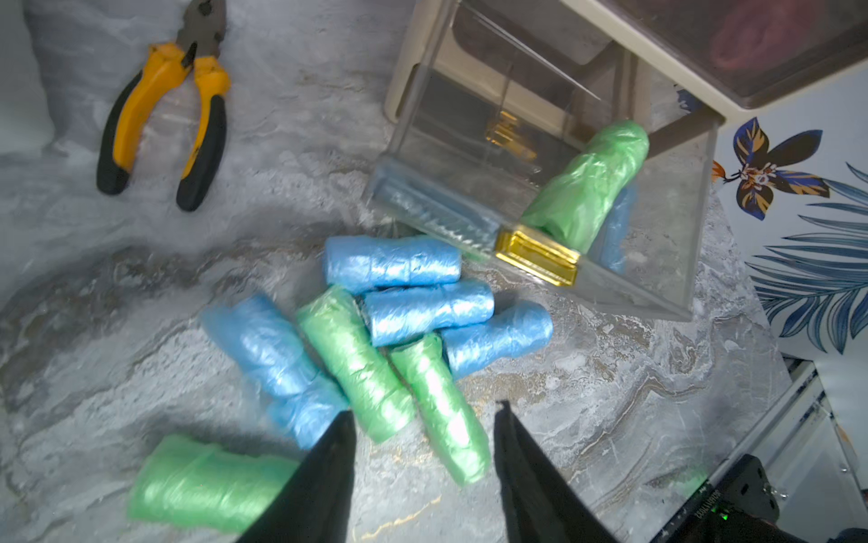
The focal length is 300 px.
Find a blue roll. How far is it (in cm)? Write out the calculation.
Location: (402, 311)
Endpoints: (366, 321), (493, 299)
Apparent span = √((493 − 366)² + (321 − 299)²) = 129 px
True span ≈ 10.0 cm
Distance = focal length × true span ÷ apparent span = 300 × 10.0 ÷ 129 = 23.3 cm
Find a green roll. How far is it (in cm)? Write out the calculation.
Location: (456, 432)
Endpoints: (412, 343), (478, 479)
Apparent span = √((478 − 412)² + (479 − 343)²) = 151 px
True span ≈ 10.4 cm
Distance = focal length × true span ÷ apparent span = 300 × 10.4 ÷ 151 = 20.7 cm
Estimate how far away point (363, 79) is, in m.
0.277
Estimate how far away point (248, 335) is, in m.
0.184
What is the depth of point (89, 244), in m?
0.194
